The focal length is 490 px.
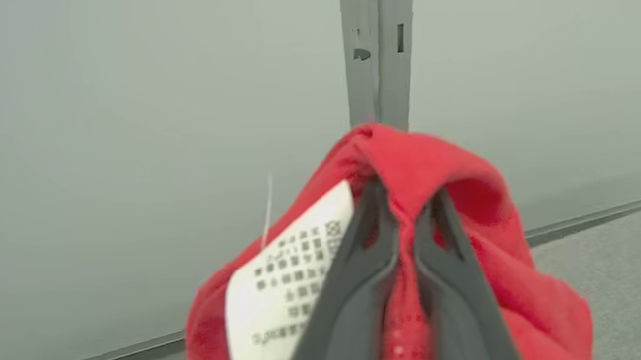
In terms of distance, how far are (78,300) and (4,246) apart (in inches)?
4.78

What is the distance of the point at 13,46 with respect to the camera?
460 millimetres

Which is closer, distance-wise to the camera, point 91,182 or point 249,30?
point 249,30

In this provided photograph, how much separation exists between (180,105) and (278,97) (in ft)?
0.334

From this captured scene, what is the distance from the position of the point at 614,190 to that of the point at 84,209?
2.695 feet

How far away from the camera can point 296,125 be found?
0.581 m

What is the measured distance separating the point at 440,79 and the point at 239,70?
0.240 meters

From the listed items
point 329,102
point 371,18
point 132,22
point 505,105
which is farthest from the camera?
point 505,105

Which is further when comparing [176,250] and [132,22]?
[176,250]

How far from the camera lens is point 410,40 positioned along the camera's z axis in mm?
543

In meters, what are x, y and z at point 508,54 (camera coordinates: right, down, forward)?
(0.236, -0.159, 0.582)

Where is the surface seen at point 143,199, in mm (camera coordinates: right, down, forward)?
(-202, 22, 596)

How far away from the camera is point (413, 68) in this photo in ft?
1.861

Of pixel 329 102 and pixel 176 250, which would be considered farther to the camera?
pixel 176 250

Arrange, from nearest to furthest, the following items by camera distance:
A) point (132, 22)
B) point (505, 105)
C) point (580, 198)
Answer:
1. point (132, 22)
2. point (505, 105)
3. point (580, 198)

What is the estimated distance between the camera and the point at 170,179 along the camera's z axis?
0.589 m

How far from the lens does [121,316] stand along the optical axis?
709mm

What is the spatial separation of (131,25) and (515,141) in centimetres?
50.9

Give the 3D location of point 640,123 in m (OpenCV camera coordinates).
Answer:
(0.517, -0.091, 0.720)

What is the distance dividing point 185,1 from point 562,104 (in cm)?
51.2

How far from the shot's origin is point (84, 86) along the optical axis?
49.8 cm

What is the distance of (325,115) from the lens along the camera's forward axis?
58.1 centimetres

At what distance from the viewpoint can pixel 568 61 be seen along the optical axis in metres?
0.609
